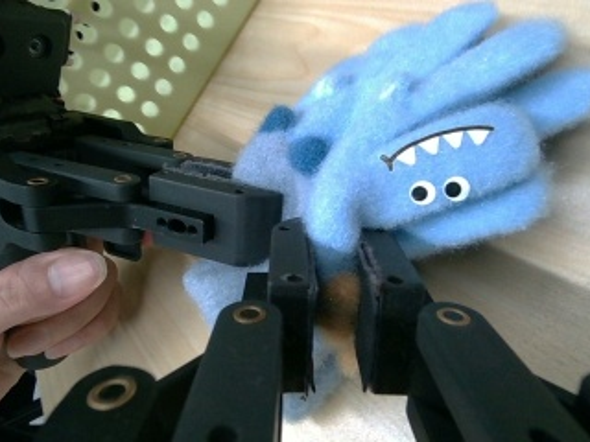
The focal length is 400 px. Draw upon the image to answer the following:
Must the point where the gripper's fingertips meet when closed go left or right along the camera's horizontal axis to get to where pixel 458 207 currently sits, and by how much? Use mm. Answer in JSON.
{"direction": "right", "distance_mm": 28}

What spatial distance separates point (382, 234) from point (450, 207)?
0.016 metres

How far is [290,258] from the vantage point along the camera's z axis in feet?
0.261

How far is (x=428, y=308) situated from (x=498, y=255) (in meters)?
0.050

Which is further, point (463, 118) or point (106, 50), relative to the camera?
point (106, 50)

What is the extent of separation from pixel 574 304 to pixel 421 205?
44 millimetres

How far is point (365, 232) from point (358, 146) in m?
0.020

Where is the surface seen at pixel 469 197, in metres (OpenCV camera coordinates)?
(0.036, -0.005, 0.084)

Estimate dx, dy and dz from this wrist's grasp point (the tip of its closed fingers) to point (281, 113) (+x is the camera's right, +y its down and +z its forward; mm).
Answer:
(-11, -37, 2)

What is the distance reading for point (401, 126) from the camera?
0.106m

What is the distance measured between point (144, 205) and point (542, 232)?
4.25 inches

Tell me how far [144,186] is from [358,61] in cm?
8.2

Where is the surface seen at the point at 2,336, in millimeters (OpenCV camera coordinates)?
(-114, 45, 152)

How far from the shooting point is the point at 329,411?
109 millimetres

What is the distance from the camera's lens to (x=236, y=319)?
0.214ft

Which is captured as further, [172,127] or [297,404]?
[172,127]

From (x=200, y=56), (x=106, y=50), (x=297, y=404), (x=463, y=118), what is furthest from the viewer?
(x=200, y=56)

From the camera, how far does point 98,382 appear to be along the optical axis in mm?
55

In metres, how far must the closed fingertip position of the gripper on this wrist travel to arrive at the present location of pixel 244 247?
0.022

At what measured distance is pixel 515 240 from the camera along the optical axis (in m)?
0.106

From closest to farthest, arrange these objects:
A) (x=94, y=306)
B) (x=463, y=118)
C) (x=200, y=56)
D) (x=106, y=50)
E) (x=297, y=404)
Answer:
(x=463, y=118)
(x=297, y=404)
(x=94, y=306)
(x=106, y=50)
(x=200, y=56)

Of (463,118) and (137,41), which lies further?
(137,41)

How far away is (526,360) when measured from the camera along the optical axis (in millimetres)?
95

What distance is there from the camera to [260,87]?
0.684 feet

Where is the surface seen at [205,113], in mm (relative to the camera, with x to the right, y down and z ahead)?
(-53, -64, 236)

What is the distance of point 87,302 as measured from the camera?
0.173 meters

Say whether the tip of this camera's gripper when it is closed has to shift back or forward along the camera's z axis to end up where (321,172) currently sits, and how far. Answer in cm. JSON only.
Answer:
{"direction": "back", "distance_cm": 1.8}
